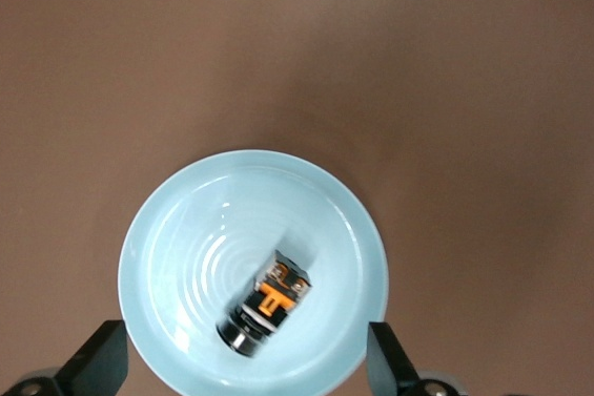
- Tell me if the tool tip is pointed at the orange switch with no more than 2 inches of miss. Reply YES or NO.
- YES.
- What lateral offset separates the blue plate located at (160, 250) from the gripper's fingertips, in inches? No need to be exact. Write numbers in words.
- Three inches to the left.
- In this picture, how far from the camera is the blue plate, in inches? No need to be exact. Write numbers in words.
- Eleven inches.
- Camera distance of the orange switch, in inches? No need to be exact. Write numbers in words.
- Ten inches.
